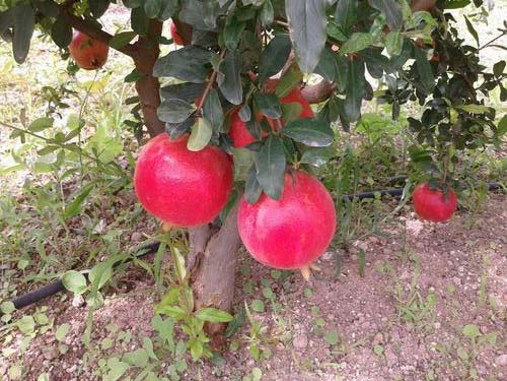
**Based on this photo, what's the distance between the green leaf near (272,167) and the small pomegranate near (183,181)? I need it in centimeters.**
8.7cm

**Estimate the camera's range to the small pomegranate near (183,181). I need it in centimeters.**
78.0cm

**Please, the length of the green leaf near (272,167)? I need it in centimeters.**
5.6cm

